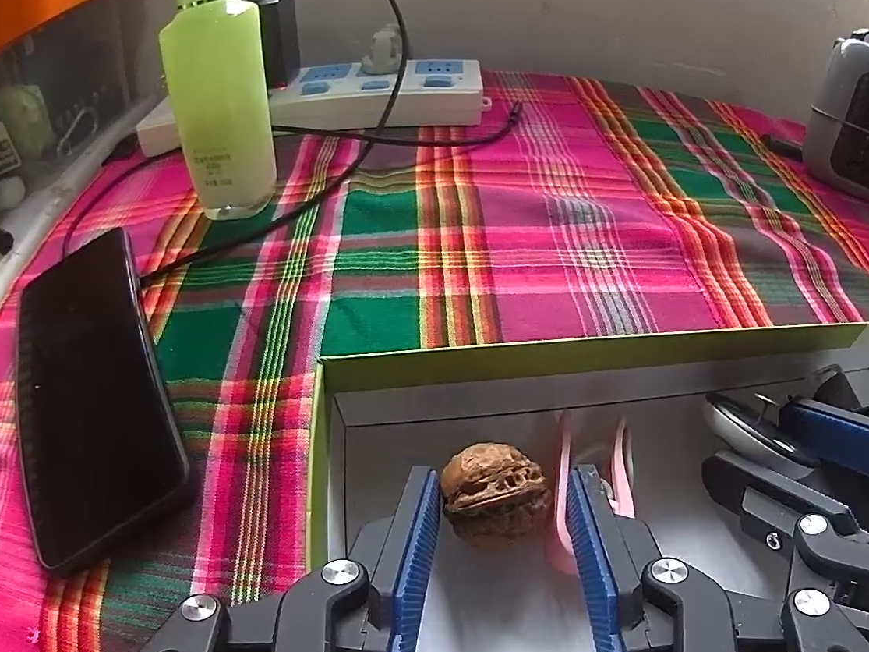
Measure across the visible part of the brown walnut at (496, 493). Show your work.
Actual size ≈ 2.7 cm
Endpoints: (491, 442), (501, 542)
Size in the image = √((501 - 491)² + (542 - 442)²) = 100 px
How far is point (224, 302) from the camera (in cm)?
17.8
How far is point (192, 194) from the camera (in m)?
0.227
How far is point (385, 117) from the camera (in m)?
0.252
